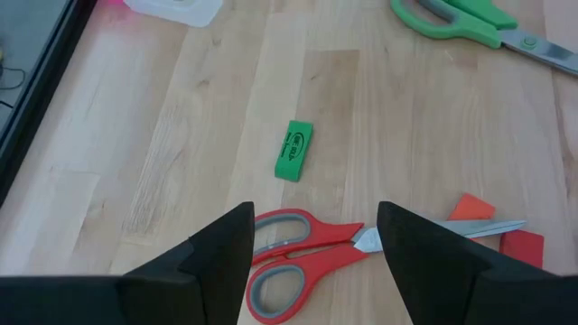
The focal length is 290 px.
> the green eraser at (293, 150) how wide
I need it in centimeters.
2.0 cm
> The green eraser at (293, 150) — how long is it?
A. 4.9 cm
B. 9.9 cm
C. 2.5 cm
A. 4.9 cm
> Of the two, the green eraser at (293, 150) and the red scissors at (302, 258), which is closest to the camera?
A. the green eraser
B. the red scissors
B. the red scissors
